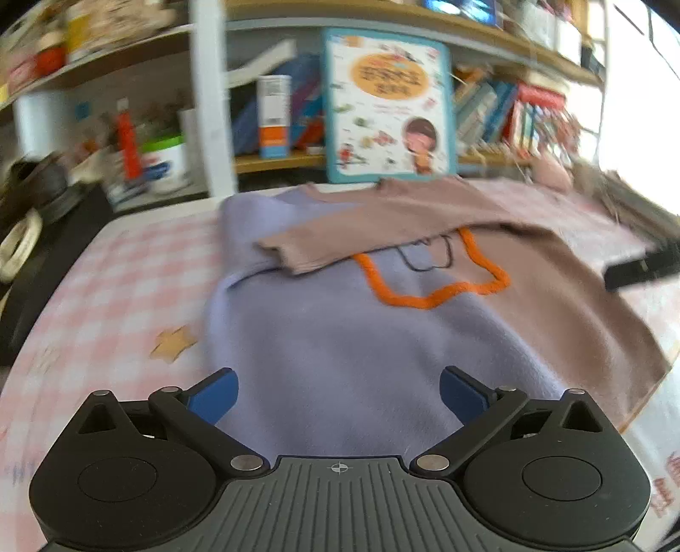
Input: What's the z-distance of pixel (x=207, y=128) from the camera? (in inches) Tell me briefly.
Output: Seen from the camera, pixel (x=207, y=128) lies at a depth of 15.6 inches.
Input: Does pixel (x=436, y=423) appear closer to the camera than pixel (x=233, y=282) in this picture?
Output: yep
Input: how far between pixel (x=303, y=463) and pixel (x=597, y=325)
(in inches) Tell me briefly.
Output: The actual distance between pixel (x=303, y=463) and pixel (x=597, y=325) is close to 10.6 inches.
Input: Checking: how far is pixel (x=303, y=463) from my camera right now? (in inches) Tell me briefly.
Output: The range from the camera to pixel (x=303, y=463) is 2.4 inches.
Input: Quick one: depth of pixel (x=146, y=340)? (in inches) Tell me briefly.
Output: The range from the camera to pixel (x=146, y=340) is 8.2 inches.
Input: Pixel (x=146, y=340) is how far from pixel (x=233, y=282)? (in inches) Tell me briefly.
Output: Taking depth into account, pixel (x=233, y=282) and pixel (x=146, y=340) are 3.4 inches apart.
